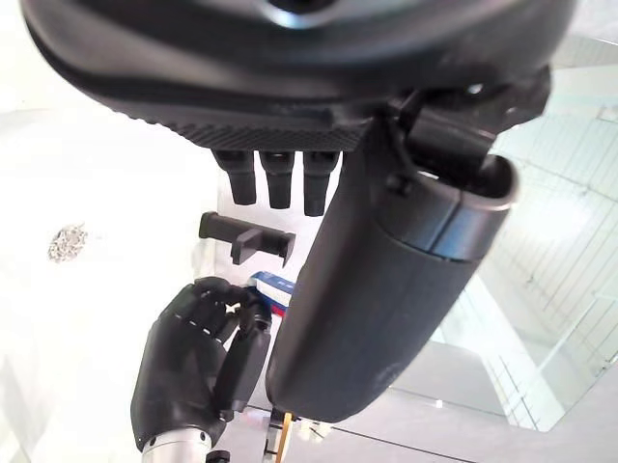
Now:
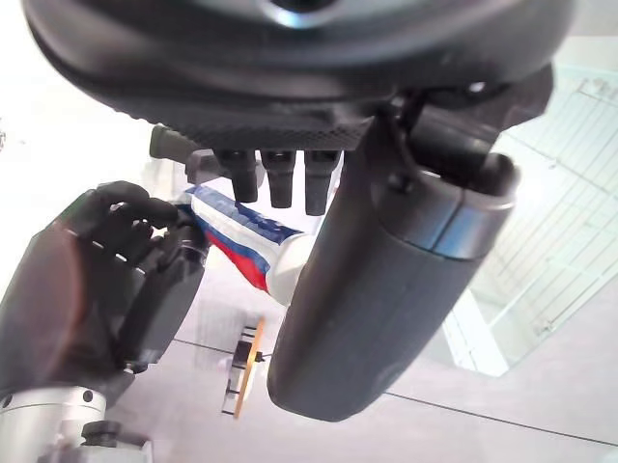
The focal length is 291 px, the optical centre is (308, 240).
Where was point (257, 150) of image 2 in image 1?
on the gripper
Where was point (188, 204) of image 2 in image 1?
moved
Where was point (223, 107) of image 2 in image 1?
on the gripper
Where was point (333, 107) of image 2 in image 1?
on the gripper
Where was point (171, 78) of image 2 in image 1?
on the gripper
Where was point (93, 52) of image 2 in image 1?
on the gripper
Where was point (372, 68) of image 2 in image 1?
on the gripper
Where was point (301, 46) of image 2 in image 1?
on the gripper
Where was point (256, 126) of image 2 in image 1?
on the gripper
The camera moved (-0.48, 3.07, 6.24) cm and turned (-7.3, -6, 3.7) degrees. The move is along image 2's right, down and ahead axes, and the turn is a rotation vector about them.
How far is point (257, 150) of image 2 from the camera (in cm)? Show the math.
Same point in image 1: it moves with the camera, so can't triangulate
Depth by eye ~ 6.0 cm
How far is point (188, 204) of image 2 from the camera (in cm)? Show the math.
Same point in image 1: it moved, so can't triangulate
Depth by eye ~ 5.2 cm
